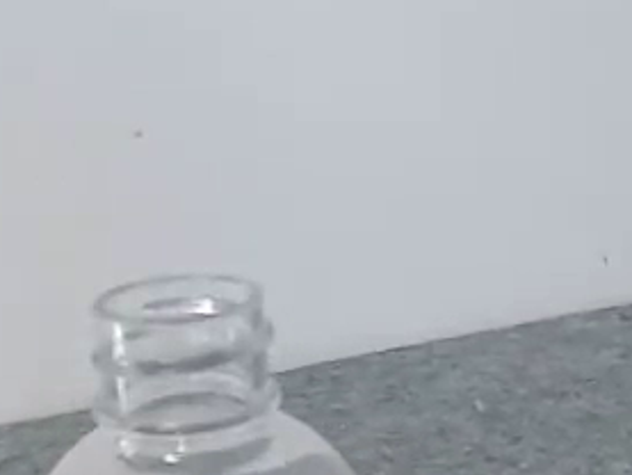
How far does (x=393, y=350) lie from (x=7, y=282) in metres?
0.224

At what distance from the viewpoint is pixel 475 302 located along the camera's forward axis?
60.9 cm

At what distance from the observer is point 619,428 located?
0.525 meters

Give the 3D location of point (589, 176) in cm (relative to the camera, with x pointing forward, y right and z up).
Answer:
(60.0, 15.4, 3.3)

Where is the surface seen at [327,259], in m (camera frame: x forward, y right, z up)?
(0.567, 0.006, -0.012)

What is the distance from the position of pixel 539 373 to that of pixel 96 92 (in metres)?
0.282

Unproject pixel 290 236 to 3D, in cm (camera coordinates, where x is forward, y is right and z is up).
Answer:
(55.7, -1.4, 0.1)

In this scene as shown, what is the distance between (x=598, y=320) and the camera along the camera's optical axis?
614 millimetres

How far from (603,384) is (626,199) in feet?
0.377

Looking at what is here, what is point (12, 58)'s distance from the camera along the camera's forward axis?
486 millimetres

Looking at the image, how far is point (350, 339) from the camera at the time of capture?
0.590 metres

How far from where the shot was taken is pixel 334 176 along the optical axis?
555 mm

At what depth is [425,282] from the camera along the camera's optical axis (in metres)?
0.593

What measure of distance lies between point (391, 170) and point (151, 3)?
0.155 m

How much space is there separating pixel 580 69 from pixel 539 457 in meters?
0.211

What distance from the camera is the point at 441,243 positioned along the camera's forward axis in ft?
1.928

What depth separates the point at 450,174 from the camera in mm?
575

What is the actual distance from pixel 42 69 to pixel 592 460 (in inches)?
12.81
